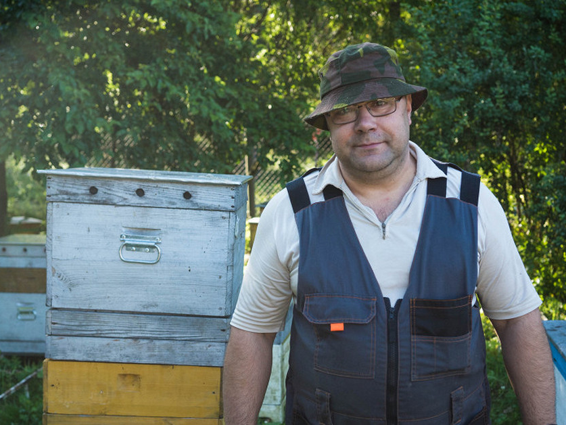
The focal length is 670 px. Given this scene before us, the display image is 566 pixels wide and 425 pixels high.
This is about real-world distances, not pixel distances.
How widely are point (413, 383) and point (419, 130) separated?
437 centimetres

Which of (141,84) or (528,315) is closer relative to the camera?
(528,315)

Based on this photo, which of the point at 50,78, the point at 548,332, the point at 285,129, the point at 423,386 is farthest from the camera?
the point at 285,129

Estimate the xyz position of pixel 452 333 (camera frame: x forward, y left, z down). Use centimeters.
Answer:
(202, -51, 37)

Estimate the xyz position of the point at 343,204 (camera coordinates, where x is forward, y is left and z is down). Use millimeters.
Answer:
(2138, -194, -25)

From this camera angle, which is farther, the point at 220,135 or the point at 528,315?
the point at 220,135

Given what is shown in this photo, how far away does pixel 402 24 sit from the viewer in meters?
7.67

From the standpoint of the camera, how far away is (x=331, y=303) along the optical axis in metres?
2.03

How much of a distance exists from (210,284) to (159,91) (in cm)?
337

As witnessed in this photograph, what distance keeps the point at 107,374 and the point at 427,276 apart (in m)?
1.85

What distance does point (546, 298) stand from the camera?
6069 mm

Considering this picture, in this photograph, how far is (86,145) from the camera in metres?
6.02

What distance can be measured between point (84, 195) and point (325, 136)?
654 centimetres

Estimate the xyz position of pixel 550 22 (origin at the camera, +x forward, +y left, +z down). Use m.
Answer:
(5.66, -2.29, -1.62)

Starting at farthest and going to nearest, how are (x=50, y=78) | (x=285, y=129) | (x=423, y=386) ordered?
(x=285, y=129), (x=50, y=78), (x=423, y=386)

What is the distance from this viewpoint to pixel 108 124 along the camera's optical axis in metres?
5.96

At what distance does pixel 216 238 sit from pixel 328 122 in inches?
40.0

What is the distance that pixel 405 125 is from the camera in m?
2.23

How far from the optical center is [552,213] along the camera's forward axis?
5682mm

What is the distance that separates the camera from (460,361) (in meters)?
2.04

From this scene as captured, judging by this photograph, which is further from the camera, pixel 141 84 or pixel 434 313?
pixel 141 84

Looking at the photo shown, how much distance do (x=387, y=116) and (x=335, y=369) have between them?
82 centimetres

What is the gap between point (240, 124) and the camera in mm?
6996
